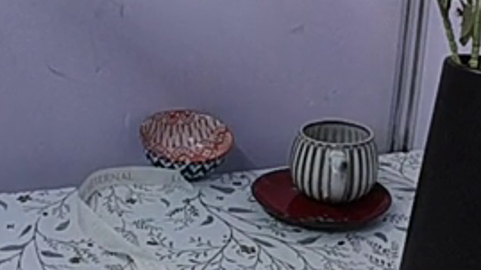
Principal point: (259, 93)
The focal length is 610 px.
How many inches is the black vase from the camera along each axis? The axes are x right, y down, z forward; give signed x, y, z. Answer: (6.2, 4.7, 17.4)
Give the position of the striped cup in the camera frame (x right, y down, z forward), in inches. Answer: (3.1, 2.4, 25.2)
